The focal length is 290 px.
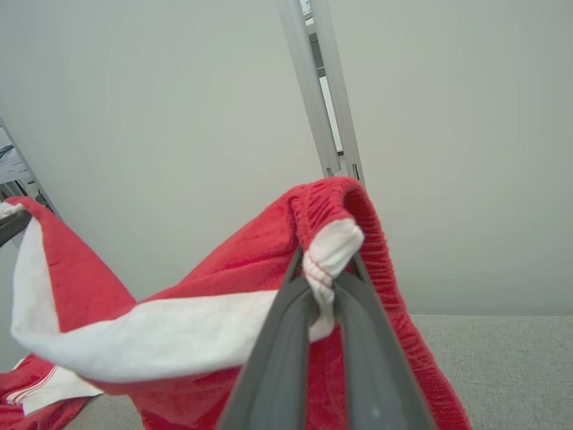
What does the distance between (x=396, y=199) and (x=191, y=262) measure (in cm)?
59.9

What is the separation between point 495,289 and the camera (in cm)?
56.2

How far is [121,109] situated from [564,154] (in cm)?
90.5

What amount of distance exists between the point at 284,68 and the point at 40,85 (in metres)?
0.690

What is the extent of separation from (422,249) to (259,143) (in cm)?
40.7

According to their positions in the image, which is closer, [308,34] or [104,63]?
[308,34]

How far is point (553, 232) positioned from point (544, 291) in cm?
13.2

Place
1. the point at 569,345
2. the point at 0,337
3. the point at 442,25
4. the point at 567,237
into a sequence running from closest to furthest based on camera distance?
the point at 569,345
the point at 442,25
the point at 567,237
the point at 0,337

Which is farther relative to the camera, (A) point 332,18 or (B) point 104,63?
(B) point 104,63

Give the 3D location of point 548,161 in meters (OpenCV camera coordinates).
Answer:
(0.428, -0.088, 0.436)

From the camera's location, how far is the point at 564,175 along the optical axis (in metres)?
0.434

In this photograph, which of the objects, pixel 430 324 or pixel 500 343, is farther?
pixel 430 324

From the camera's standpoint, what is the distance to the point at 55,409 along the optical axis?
0.398 meters

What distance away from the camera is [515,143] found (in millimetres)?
444

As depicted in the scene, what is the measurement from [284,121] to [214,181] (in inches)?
9.31

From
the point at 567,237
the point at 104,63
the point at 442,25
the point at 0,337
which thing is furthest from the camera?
the point at 0,337

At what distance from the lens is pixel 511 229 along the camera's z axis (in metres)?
0.502

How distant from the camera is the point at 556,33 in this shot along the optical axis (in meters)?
0.369

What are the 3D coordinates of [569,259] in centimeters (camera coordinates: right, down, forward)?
(51.8, 8.2, 48.2)

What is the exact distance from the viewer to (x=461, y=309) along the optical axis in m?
0.608

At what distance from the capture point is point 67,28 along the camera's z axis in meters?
0.696

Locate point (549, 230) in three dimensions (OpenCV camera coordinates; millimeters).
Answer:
(469, 28, 476)

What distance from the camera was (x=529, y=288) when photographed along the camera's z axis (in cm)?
53.2
